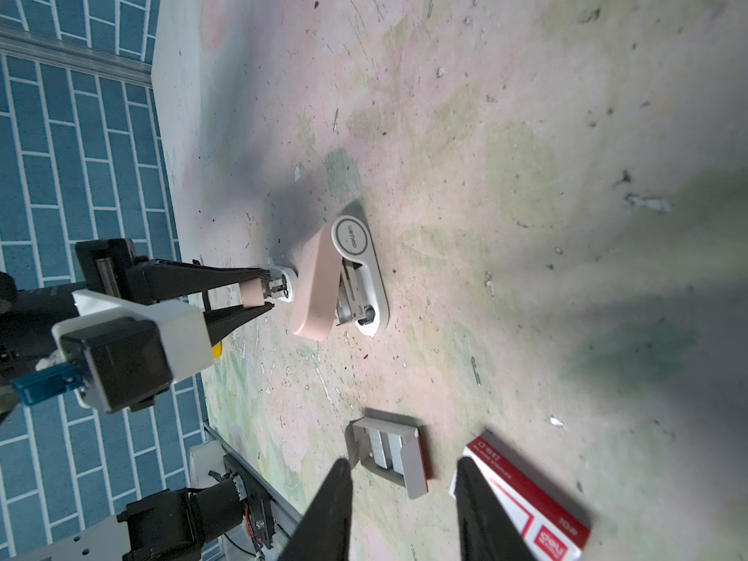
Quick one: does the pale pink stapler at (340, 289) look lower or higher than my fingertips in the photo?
Higher.
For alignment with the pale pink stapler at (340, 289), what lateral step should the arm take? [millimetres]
31 millimetres to the left.
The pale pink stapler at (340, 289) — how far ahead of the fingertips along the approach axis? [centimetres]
10.2 centimetres.
